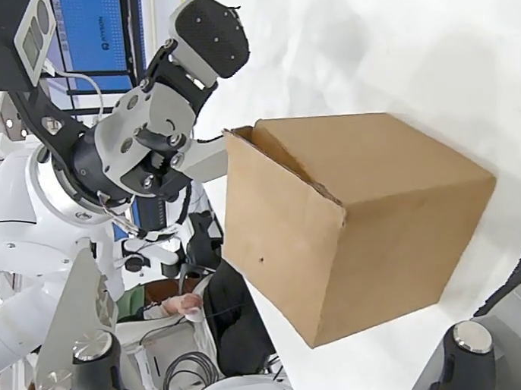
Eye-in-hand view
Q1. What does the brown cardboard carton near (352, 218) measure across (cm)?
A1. About 12.0 centimetres

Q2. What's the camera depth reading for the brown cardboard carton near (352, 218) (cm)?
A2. About 12.6 centimetres

